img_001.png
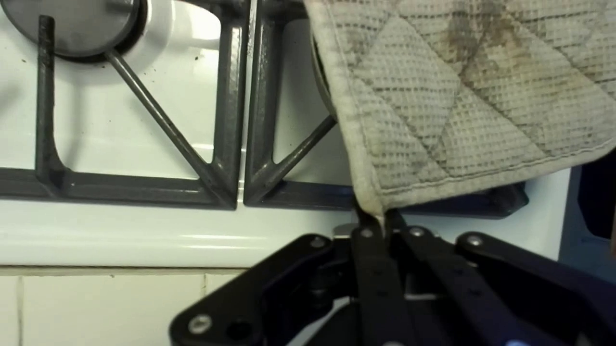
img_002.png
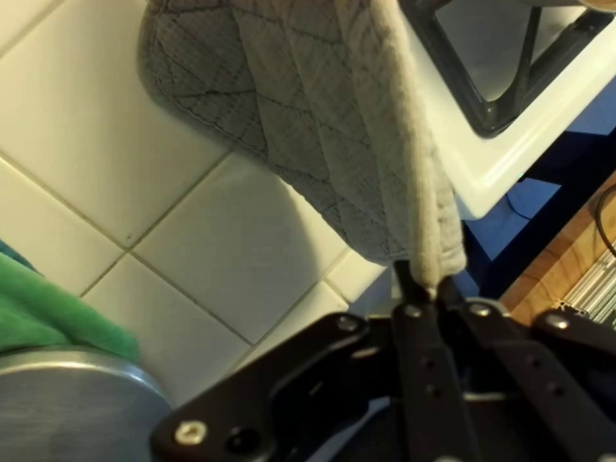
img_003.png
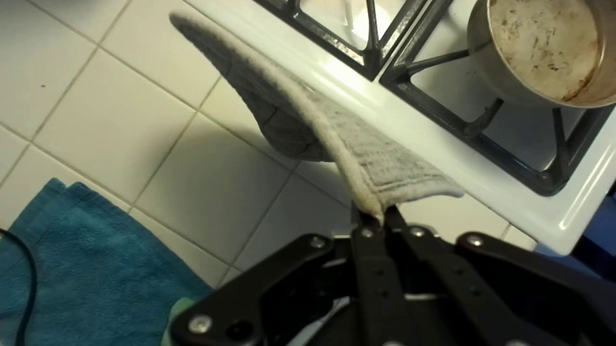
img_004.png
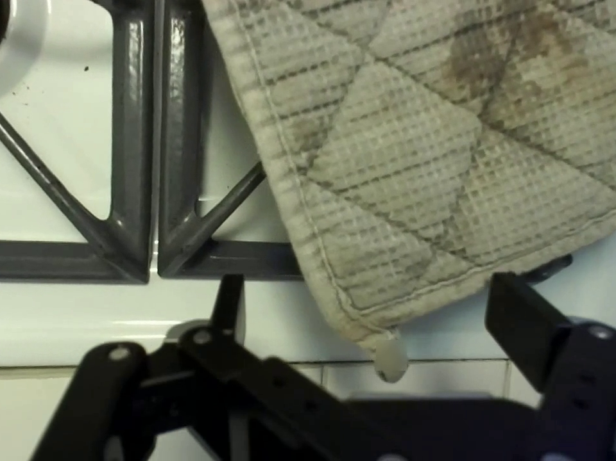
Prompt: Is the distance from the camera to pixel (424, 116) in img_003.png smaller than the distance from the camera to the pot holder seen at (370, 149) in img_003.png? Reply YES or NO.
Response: NO

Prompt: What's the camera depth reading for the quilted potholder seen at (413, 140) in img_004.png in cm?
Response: 16.1cm

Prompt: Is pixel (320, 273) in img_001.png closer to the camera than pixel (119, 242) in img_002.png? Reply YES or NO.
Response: YES

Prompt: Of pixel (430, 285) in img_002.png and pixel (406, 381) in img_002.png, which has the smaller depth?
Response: pixel (406, 381) in img_002.png

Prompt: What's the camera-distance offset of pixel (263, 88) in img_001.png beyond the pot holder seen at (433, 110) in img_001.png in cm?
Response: 7.8cm

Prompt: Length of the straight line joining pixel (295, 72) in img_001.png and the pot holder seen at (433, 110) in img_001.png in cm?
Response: 13.7cm

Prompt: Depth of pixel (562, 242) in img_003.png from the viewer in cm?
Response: 38.0cm

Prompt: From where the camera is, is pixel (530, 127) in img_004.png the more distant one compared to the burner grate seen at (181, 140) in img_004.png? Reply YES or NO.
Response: NO

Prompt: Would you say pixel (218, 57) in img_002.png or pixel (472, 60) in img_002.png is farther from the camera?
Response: pixel (472, 60) in img_002.png

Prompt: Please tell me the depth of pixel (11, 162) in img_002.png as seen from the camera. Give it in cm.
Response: 25.6cm

